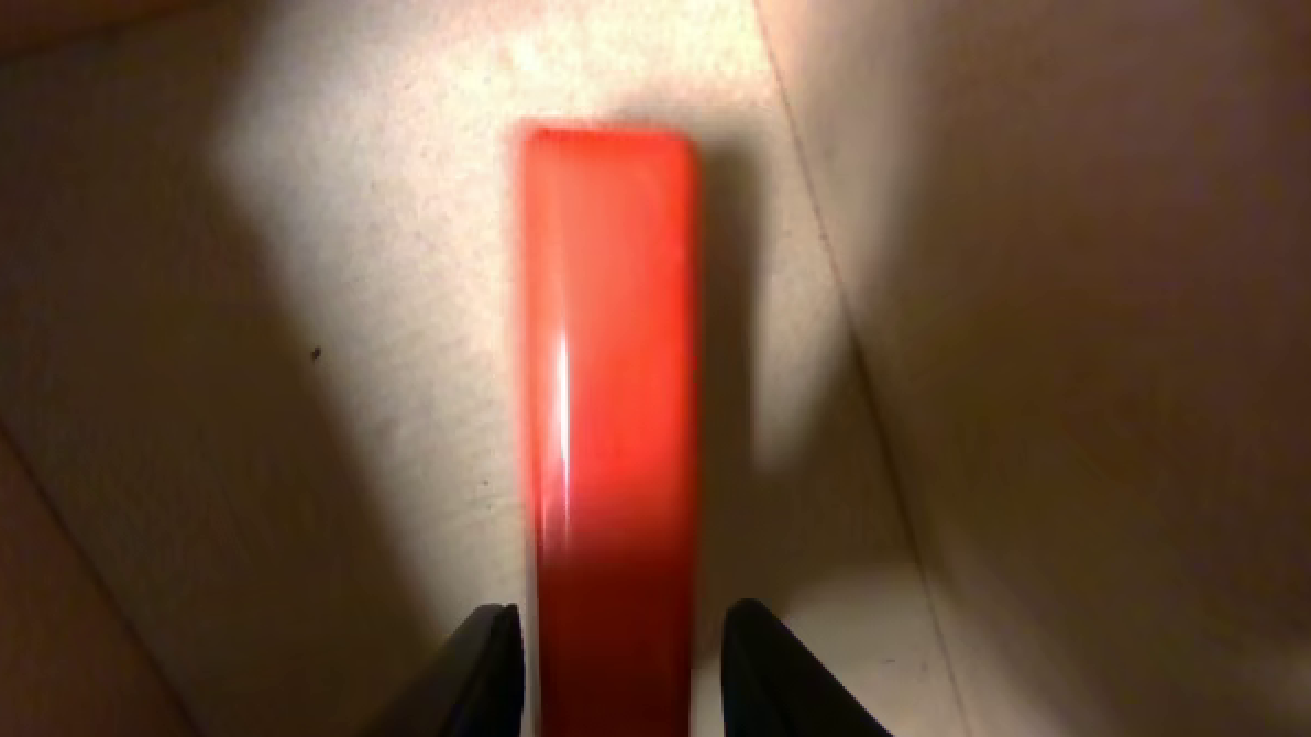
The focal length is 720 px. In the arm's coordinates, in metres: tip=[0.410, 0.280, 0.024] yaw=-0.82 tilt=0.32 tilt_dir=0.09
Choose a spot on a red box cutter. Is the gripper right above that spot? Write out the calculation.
Red box cutter: at (599, 603)
Where the gripper would land: (623, 655)
Offset right in the picture ≈ -0.005 m
Offset up in the picture ≈ 0.010 m
Picture right, in the arm's axes = (cos(yaw), sin(yaw)) = (cos(-0.82), sin(-0.82)) = (0.682, -0.731)
Picture up, in the arm's axes = (-sin(yaw), cos(yaw)) = (0.731, 0.682)
Move = offset right · picture right + offset up · picture up = -0.005 · (0.682, -0.731) + 0.010 · (0.731, 0.682) = (0.004, 0.010) m
Target = tip + move = (0.410, 0.280) + (0.004, 0.010) = (0.414, 0.290) m
Length of the move = √(0.004² + 0.010²) = 0.011 m
Lined up (within 0.02 m)? 0.011 < 0.02, so yes
